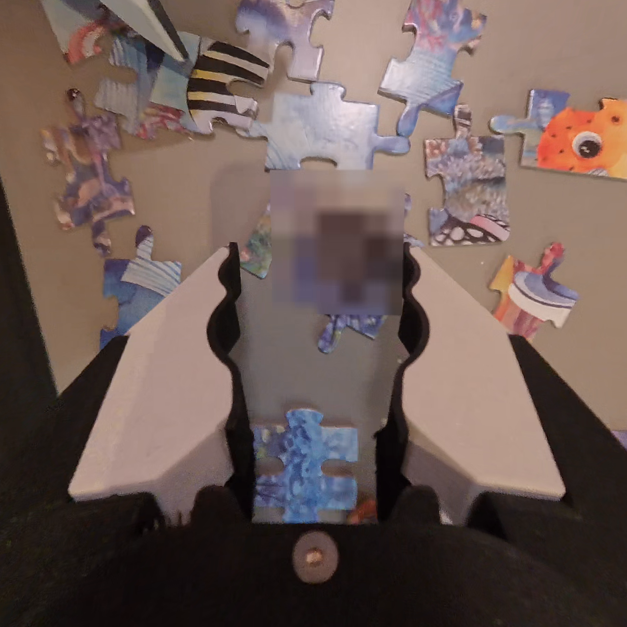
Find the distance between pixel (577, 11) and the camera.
16.0 centimeters.
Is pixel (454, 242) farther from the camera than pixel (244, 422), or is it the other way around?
Pixel (454, 242).
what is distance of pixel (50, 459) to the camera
6.7 centimeters.
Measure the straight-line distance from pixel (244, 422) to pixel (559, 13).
21.1 centimeters.
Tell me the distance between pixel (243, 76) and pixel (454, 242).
11.9 centimeters.
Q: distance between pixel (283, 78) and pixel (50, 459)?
16.6 centimeters.
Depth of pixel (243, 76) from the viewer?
16.8 centimeters.
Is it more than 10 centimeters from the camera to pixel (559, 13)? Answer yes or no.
Yes.
